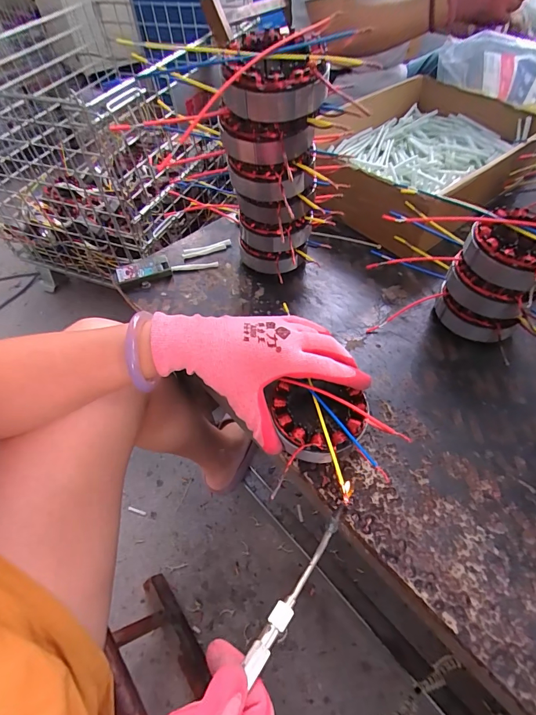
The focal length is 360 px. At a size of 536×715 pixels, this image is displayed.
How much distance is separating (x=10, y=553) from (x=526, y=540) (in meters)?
0.434

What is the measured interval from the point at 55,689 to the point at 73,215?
1043 millimetres

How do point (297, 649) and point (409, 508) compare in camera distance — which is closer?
point (409, 508)

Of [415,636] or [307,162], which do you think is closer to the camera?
[307,162]

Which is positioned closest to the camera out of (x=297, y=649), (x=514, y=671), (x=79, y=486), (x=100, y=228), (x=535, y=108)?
(x=514, y=671)

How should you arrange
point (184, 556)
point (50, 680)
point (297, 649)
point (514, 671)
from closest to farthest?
1. point (514, 671)
2. point (50, 680)
3. point (297, 649)
4. point (184, 556)

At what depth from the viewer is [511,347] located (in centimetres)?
39.6

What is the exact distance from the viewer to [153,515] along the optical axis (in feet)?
2.760

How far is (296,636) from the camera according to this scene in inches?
27.37

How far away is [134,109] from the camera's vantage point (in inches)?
31.13

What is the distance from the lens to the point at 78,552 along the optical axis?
13.61 inches

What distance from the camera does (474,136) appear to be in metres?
0.580

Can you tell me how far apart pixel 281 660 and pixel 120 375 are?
67.6 centimetres

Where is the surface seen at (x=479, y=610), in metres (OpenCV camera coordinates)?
(0.152, 0.182, 0.261)

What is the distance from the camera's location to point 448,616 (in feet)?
0.854

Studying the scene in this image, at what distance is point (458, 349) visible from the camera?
1.315 ft

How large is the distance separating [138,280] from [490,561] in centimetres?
45.9

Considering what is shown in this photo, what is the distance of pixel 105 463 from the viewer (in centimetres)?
36.2

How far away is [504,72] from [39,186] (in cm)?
110.2

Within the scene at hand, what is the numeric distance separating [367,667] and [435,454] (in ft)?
1.927

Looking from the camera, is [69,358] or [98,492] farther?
[98,492]

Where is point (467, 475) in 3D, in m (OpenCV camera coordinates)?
(0.175, 0.103, 0.321)

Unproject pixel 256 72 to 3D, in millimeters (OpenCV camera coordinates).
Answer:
(-9, -216, 277)
